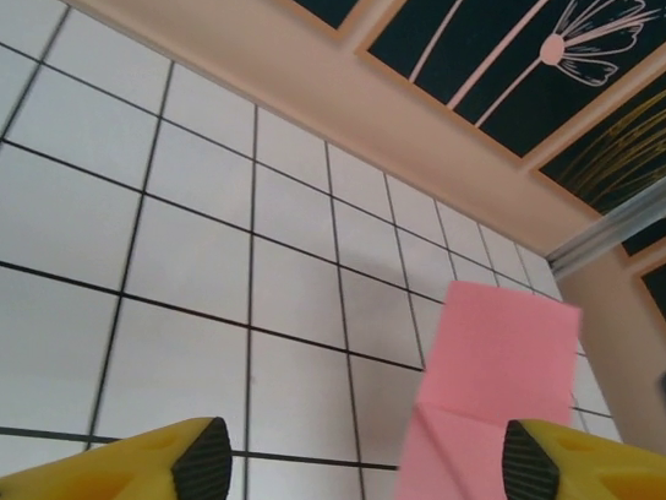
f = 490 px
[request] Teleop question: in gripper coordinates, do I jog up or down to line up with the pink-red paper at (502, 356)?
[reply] down
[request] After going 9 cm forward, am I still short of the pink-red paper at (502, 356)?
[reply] yes
